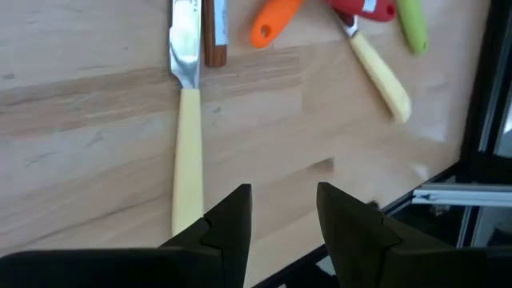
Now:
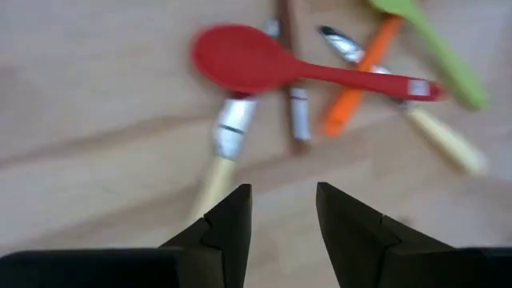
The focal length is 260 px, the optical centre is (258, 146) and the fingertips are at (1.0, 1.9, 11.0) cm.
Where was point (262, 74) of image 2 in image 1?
out of view
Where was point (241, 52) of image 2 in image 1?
out of view
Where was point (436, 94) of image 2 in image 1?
[391, 14]
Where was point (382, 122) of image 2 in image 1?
[320, 43]
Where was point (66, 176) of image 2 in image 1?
out of view
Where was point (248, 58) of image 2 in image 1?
out of view
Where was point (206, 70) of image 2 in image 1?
out of view
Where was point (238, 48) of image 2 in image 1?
out of view
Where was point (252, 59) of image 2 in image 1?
out of view
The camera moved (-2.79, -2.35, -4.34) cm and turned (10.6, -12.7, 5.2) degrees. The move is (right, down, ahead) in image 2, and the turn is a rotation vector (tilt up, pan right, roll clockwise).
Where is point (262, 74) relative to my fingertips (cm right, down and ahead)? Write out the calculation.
Same point in image 1: out of view, so can't triangulate
Depth ≈ 16.3 cm
Right of the camera = (x − centre x) × depth / focal length = (262 − 258) × 16.3 / 260 = 0.3 cm
Down from the camera = (y − centre y) × depth / focal length = (74 − 146) × 16.3 / 260 = -4.5 cm
Offset = (right, down, depth) − fingertips = (0.3, -4.5, 16.3) − (1.0, 1.9, 11.0) = (-0.7, -6.4, 5.3) cm
Between the fingers? no
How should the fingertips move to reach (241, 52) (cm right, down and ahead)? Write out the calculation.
Same point in image 1: out of view, so can't triangulate
Depth ≈ 15.7 cm
Right of the camera = (x − centre x) × depth / focal length = (241 − 258) × 15.7 / 260 = -1.0 cm
Down from the camera = (y − centre y) × depth / focal length = (52 − 146) × 15.7 / 260 = -5.7 cm
Offset = (right, down, depth) − fingertips = (-1.0, -5.7, 15.7) − (1.0, 1.9, 11.0) = (-2.0, -7.6, 4.7) cm
Between the fingers? no
